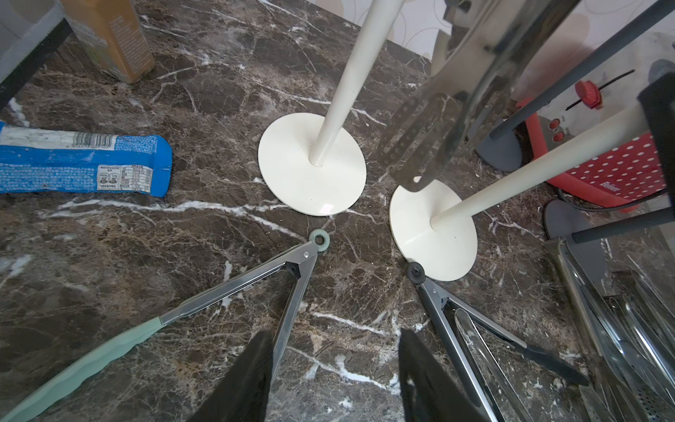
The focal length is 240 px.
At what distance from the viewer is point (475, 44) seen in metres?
0.105

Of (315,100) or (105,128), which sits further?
(315,100)

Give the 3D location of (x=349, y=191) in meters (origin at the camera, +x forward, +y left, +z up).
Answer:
(0.298, -0.019, 0.023)

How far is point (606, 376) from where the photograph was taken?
308 millimetres

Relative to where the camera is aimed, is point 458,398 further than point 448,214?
No

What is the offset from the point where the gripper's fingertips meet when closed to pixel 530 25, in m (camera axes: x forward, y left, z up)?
(-0.001, -0.078, 0.120)

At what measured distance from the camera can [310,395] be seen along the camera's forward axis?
0.691 ft

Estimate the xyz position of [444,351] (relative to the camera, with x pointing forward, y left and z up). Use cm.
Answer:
(26.7, -12.5, -14.9)

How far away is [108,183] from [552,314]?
555 mm

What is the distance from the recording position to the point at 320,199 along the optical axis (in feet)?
0.919

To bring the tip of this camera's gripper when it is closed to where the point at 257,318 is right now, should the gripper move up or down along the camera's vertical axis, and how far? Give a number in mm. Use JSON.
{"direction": "down", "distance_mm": 43}

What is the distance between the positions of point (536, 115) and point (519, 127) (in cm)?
4.1

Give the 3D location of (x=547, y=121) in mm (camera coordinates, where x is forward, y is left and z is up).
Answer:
(437, -396, 155)

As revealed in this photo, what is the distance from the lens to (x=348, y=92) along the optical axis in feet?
0.668

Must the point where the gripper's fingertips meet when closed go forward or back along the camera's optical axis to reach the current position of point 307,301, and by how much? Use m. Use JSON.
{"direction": "forward", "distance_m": 0.143}

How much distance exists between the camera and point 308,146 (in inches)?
11.89

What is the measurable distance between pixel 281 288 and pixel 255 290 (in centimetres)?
2.4

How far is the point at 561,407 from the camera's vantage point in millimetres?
289

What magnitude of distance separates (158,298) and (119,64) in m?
0.222

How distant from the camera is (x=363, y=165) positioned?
0.320m

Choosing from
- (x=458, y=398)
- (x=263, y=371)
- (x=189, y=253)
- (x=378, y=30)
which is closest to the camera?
(x=458, y=398)

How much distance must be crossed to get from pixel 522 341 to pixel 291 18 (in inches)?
21.27

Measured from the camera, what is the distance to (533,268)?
361 mm

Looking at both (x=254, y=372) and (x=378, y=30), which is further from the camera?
(x=378, y=30)

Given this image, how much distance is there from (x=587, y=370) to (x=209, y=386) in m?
0.474

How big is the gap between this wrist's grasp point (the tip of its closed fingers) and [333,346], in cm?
15.4

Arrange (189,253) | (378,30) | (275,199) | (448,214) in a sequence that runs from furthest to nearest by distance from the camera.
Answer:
(448,214)
(275,199)
(189,253)
(378,30)
